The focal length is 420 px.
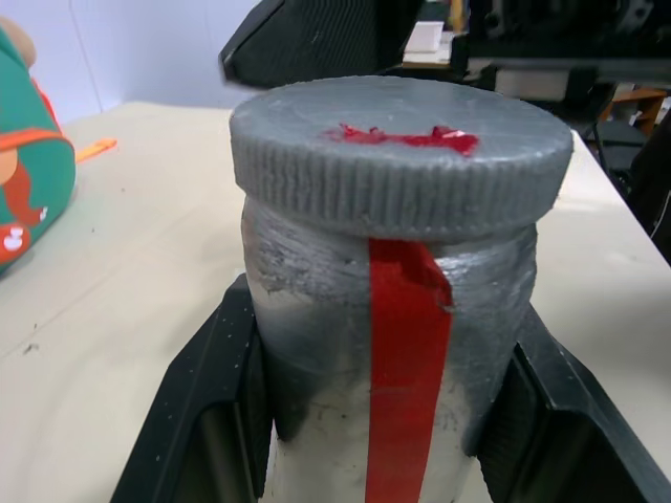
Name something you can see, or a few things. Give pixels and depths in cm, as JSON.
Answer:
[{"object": "jar", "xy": [392, 346], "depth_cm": 5.5}]

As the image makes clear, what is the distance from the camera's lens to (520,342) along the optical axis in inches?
2.56

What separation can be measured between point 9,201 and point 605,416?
351mm

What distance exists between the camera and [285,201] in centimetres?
5.3

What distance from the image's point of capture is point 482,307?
55 millimetres

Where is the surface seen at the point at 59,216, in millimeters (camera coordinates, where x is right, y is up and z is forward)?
(-258, 35, 381)

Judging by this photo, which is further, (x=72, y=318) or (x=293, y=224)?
(x=72, y=318)

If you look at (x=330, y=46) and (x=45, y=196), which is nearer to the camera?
(x=330, y=46)

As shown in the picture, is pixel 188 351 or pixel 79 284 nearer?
pixel 188 351

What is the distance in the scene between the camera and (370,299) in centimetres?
5.3

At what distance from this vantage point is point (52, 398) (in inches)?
8.19

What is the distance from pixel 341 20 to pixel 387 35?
1.1 cm

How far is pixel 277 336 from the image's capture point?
62 millimetres

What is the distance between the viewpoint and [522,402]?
0.197 feet

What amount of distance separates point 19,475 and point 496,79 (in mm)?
236

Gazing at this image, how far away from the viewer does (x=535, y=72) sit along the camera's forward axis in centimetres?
10.3

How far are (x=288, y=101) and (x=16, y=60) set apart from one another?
35.9cm

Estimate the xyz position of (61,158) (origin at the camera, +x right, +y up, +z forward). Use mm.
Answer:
(-223, 77, 332)
